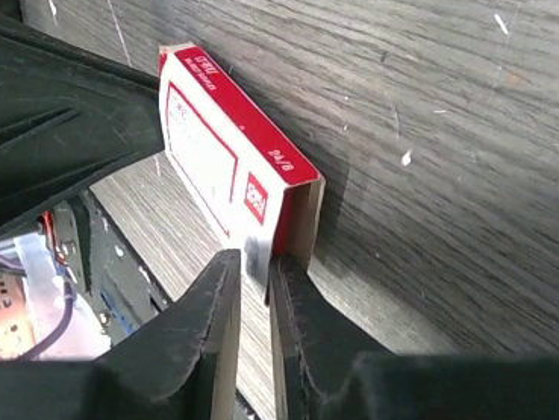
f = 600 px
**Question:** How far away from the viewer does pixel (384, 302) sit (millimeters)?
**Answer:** About 136mm

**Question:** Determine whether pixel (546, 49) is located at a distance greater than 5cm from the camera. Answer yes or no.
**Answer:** Yes

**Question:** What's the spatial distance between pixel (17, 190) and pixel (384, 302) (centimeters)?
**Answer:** About 11.8cm

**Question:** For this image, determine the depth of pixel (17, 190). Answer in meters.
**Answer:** About 0.183m

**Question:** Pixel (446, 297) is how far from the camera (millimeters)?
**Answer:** About 119mm

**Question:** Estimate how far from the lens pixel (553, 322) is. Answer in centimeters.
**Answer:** About 9.9cm

